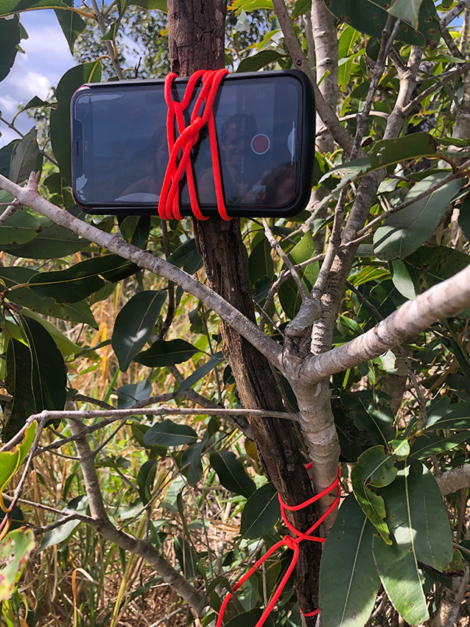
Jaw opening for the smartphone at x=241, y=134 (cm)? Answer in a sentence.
The real width of the smartphone at x=241, y=134 is roughly 8.9 centimetres.
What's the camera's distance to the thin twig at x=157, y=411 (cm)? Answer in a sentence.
The thin twig at x=157, y=411 is at a depth of 43.1 centimetres.
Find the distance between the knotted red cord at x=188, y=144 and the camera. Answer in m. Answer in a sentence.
The knotted red cord at x=188, y=144 sits 0.473 metres from the camera.
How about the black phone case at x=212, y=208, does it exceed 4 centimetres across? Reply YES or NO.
YES
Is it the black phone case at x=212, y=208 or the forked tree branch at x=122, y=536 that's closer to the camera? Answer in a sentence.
Weighing the black phone case at x=212, y=208 against the forked tree branch at x=122, y=536 for camera distance, the nearer is the black phone case.
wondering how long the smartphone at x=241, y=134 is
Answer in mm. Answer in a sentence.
The real-world length of the smartphone at x=241, y=134 comes to approximately 158 millimetres.
